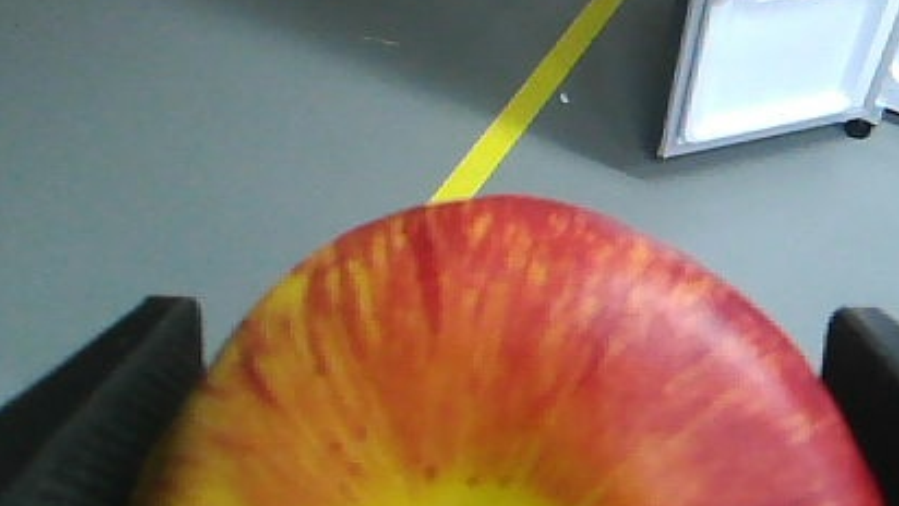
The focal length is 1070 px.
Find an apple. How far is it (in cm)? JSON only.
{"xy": [500, 439], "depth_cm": 8.8}
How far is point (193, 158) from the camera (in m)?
1.696
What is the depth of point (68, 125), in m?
1.742
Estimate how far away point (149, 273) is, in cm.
152.9
